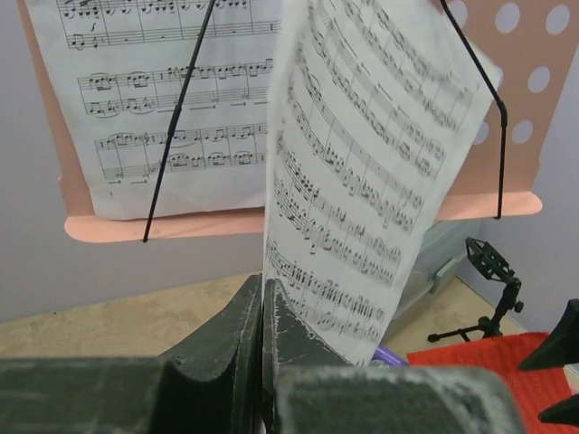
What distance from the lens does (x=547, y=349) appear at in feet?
1.613

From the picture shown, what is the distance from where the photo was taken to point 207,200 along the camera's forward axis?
0.965 feet

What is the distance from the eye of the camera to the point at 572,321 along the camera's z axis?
0.469 meters

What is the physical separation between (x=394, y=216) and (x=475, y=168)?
6.73 inches

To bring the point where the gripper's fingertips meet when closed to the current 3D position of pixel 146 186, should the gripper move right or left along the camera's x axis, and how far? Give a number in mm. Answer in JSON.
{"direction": "left", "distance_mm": 95}

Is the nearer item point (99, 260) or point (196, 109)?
point (196, 109)

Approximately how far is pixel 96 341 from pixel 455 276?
86.3 centimetres

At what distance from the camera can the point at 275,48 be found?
0.844 feet

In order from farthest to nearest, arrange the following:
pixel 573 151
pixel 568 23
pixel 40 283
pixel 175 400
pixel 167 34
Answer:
1. pixel 573 151
2. pixel 40 283
3. pixel 568 23
4. pixel 167 34
5. pixel 175 400

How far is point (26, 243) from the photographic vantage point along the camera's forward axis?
68.4 cm

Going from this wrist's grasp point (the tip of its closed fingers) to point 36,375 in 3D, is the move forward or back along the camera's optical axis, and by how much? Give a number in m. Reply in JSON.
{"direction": "back", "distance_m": 0.116}

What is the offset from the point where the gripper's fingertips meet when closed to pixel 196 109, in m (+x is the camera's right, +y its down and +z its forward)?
(-0.054, -0.098, 0.117)

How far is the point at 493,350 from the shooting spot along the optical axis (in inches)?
22.68

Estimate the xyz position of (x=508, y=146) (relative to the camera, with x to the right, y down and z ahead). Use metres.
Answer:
(0.189, -0.060, 0.337)

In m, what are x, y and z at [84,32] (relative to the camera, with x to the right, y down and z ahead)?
(-0.124, -0.112, 0.234)

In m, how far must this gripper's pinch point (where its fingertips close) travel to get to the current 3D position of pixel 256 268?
0.812

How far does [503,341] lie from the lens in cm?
58.3

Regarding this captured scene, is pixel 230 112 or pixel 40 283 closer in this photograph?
pixel 230 112

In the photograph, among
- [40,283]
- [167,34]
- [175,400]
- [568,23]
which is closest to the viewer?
[175,400]

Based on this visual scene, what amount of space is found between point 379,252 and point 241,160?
129 millimetres

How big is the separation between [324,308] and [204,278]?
0.746 m

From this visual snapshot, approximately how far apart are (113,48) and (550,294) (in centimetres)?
96.5

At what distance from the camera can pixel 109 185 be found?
0.278m

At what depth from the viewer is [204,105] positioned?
26.5 cm

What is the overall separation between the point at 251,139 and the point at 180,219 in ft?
0.269

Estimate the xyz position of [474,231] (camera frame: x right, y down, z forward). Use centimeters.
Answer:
(43.5, 3.5, 91.9)

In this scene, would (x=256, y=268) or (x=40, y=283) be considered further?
(x=256, y=268)
